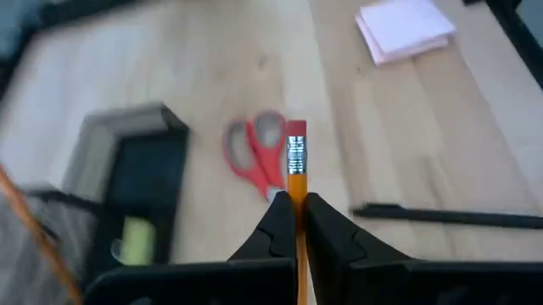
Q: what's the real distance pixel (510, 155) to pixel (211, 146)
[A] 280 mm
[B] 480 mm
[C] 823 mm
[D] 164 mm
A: A
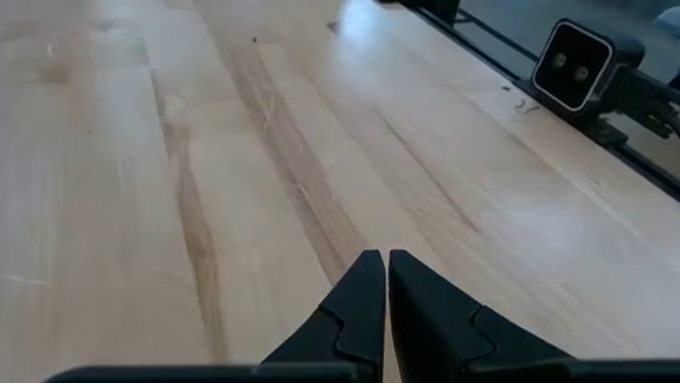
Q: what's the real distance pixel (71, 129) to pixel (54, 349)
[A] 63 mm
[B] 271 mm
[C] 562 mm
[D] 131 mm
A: D
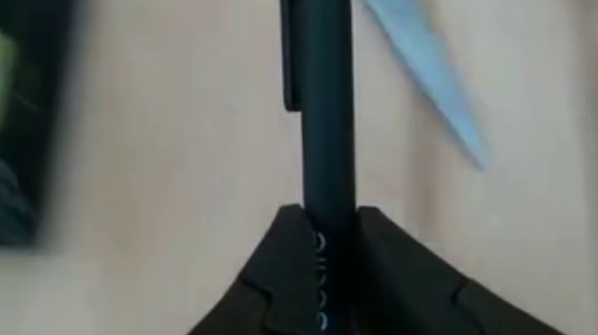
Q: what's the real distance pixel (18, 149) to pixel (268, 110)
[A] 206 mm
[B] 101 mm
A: B
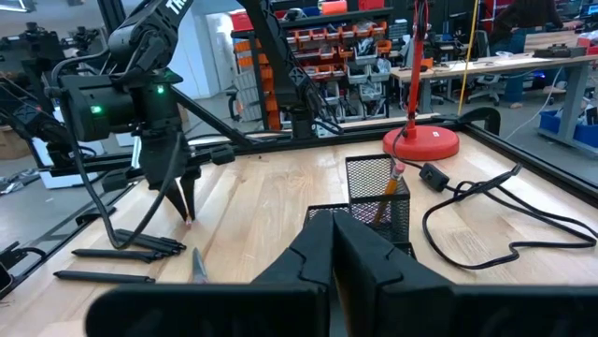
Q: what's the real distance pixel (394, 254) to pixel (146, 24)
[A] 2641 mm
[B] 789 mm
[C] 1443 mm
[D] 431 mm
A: D
